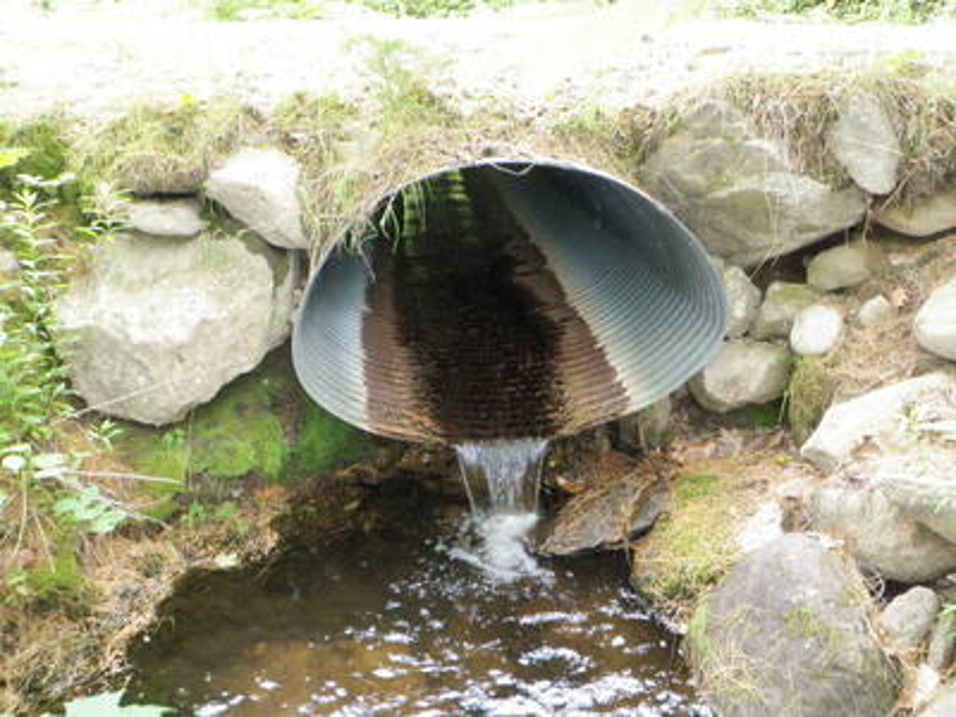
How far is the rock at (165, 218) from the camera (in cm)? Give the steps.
Edges: (123, 222), (207, 222)
Physical span: about 29.7 cm
Apparent span = 207 - 123 = 84 px
Focal length: about 770 px
Depth = focal length * physical span / apparent span = 770 * 29.7 / 84 = 272.2 cm
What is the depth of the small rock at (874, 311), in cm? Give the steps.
Edges: (858, 321), (890, 300)
Physical span: about 15.1 cm
Apparent span = sqrt((890 - 858)^2 + (321 - 300)^2) = 38 px
Depth = focal length * physical span / apparent span = 770 * 15.1 / 38 = 306.0 cm
